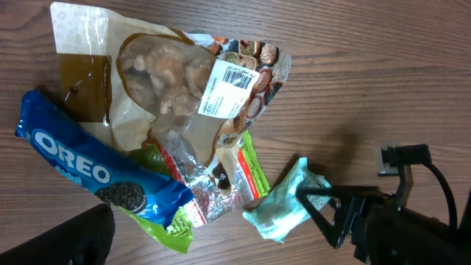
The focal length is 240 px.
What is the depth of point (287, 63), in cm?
17.9
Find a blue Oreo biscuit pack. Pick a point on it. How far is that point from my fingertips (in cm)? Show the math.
Where the fingertips would meet: at (234, 218), depth: about 9.5 cm
Blue Oreo biscuit pack: at (143, 191), depth: about 22.4 cm
Forward = object depth - fingertip depth = 22.4 - 9.5 = 12.9 cm
Right of the fingertips: about -8.7 cm
Down from the fingertips: about 2.0 cm
Total distance = sqrt(forward^2 + right^2 + down^2) = sqrt(12.9^2 + (-8.7)^2 + 2.0^2) = 15.7 cm
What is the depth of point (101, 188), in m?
0.22
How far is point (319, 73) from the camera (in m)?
0.31
